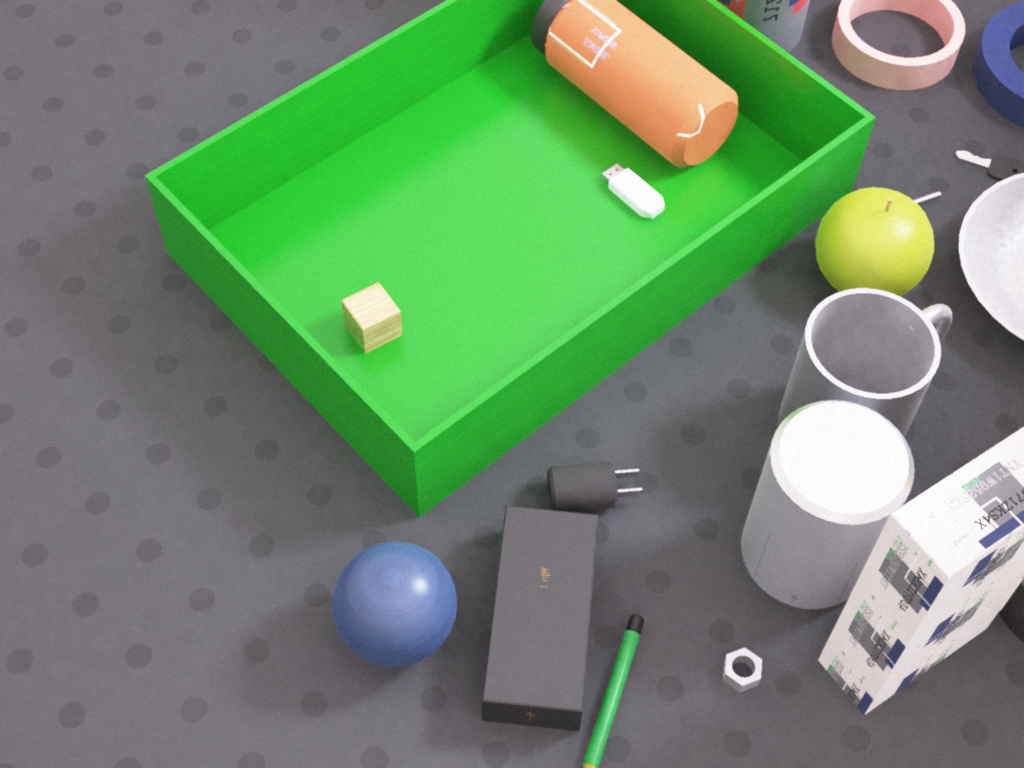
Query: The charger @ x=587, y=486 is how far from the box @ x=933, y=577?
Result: 23.4 centimetres
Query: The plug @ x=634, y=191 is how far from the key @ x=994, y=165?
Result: 25.4 centimetres
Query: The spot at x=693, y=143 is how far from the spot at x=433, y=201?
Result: 17.8 centimetres
